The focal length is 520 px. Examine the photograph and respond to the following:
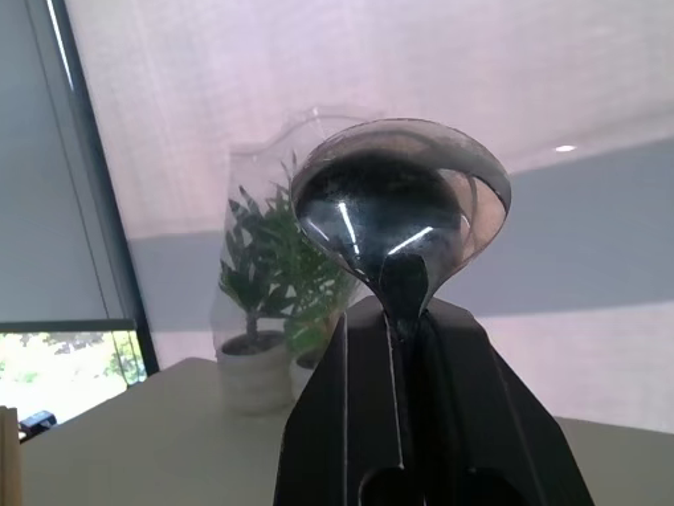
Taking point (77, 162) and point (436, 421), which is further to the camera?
point (77, 162)

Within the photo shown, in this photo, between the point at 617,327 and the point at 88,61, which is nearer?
the point at 617,327

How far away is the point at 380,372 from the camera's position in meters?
0.07

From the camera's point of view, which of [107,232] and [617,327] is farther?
[107,232]

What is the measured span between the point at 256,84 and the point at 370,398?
2.663ft

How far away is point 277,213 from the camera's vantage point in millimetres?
570

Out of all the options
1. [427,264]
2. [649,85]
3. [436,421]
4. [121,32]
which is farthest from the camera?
[121,32]

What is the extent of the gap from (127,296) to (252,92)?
20.67 inches

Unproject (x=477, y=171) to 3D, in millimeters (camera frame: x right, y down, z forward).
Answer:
(28, -16, 107)

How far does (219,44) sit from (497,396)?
858mm

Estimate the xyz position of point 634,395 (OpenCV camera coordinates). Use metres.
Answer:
(0.390, 0.187, 0.687)

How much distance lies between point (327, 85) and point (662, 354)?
22.49 inches

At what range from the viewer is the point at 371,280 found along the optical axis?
0.307ft

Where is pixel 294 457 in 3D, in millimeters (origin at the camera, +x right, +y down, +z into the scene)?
(-5, 25, 63)

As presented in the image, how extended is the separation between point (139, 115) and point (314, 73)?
0.36 m

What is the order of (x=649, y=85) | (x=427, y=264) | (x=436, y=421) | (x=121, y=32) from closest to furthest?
(x=436, y=421), (x=427, y=264), (x=649, y=85), (x=121, y=32)

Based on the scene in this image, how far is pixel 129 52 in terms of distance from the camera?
2.962 ft

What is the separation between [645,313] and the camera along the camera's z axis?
2.160ft

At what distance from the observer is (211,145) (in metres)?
0.89

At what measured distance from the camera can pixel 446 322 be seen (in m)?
0.08

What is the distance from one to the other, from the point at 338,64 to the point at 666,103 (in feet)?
1.34

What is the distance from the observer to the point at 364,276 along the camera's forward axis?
95mm

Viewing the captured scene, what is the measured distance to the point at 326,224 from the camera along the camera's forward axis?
10.0 cm
